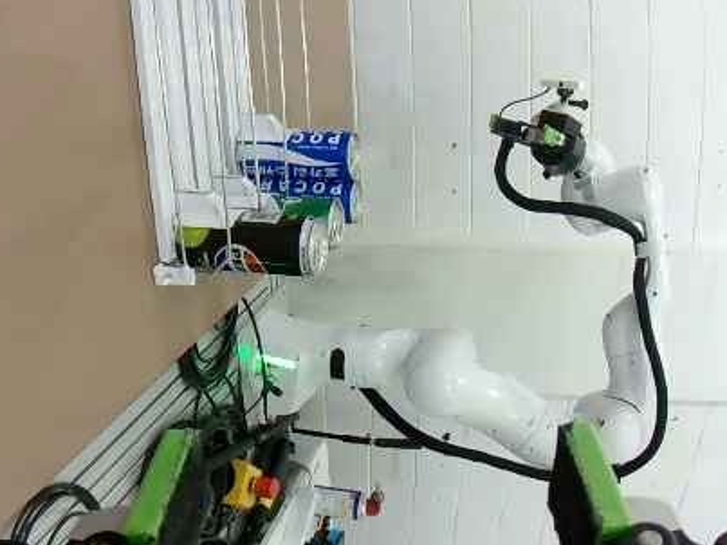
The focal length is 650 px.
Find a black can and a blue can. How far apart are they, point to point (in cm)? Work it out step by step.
Black can: pixel (275, 244), depth: about 56.4 cm
Blue can: pixel (318, 154), depth: about 70.2 cm
Gap in the image plane: about 10.5 cm
Depth gap = 70.2 - 56.4 = 13.8 cm
Distance = sqrt(gap in the image plane^2 + depth gap^2) = sqrt(10.5^2 + 13.8^2) = 17.3 cm
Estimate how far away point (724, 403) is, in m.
1.904
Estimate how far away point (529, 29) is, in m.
1.838
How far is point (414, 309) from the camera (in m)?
2.189
